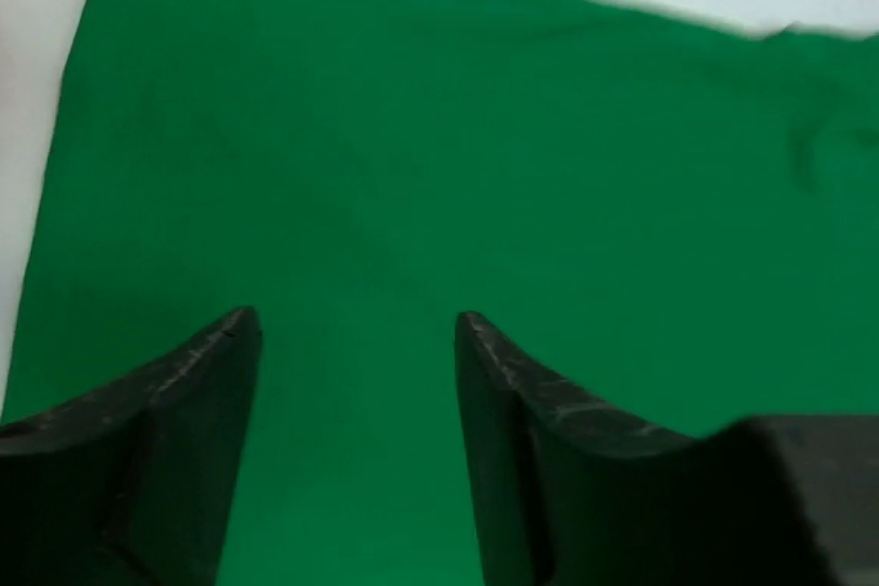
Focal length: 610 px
What's the forward offset of the green cloth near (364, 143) from the fingertips along the tool axis in millimetres? A rough figure will do. Leave out the unit.
Answer: 153
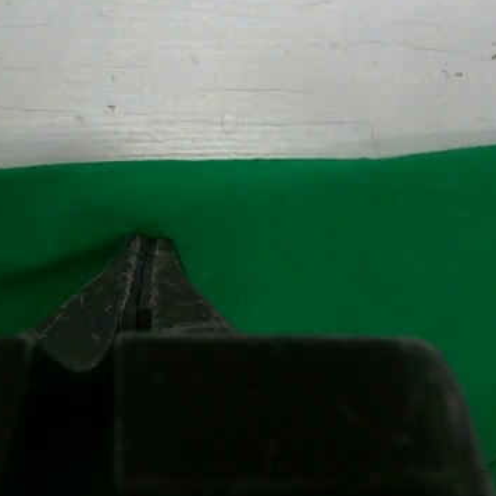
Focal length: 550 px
What's the forward offset of the green cloth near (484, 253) from the fingertips along the tool axis in millimetres? A rough figure will do. Leave out the unit.
Answer: 8
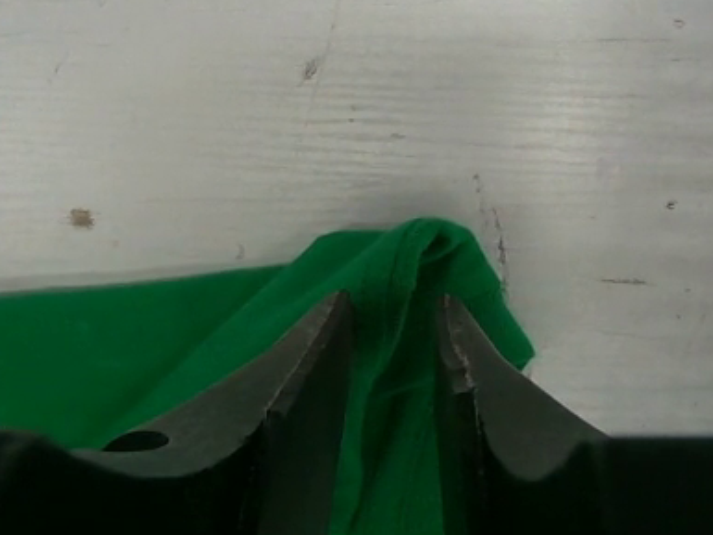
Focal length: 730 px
What's the forward offset of the green cloth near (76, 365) from the fingertips along the tool axis in millimetres? A rough figure will do. Leave out the unit.
Answer: 12
